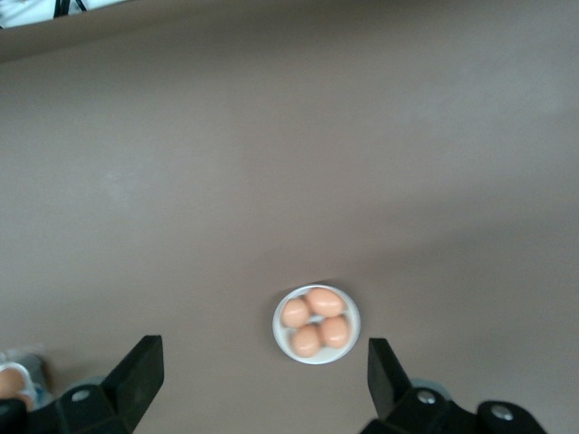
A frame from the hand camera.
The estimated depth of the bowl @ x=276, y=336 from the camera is 20.2 in.
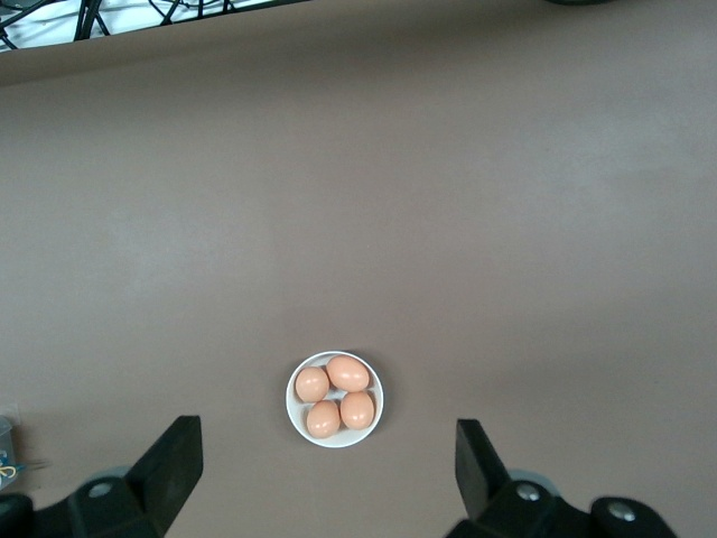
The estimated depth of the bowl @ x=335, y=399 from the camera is 21.9 in.
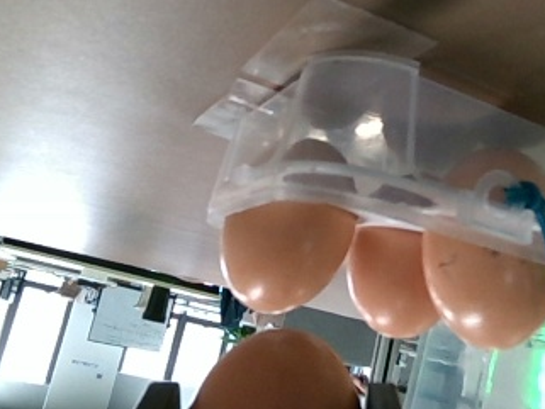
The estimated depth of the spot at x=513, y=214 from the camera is 6.3 in.
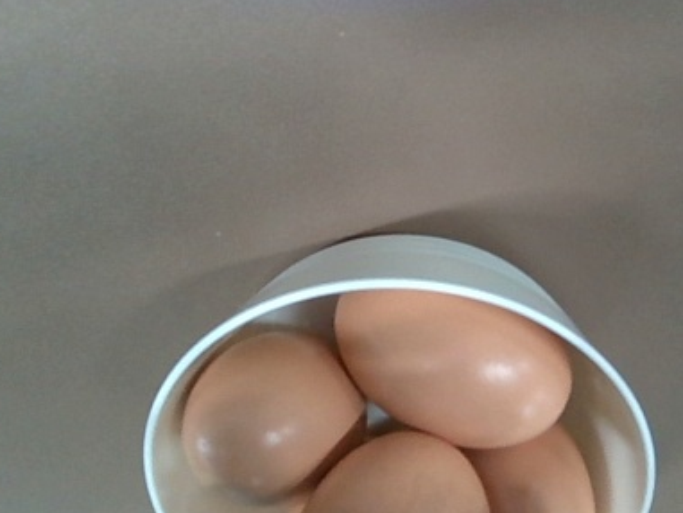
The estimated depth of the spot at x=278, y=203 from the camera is 7.2 in.
